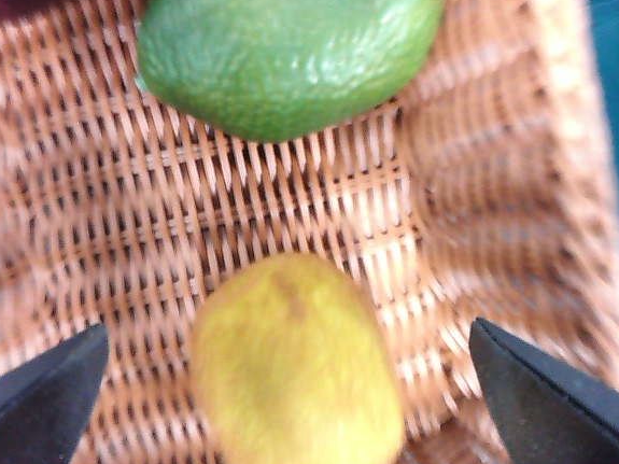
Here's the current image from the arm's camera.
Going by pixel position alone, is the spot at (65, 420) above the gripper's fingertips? no
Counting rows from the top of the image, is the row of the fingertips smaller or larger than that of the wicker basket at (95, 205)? larger
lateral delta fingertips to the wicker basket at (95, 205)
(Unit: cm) left by 6.9cm
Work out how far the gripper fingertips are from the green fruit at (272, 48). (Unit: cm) 7.2cm
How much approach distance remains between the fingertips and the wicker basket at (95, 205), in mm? 56mm
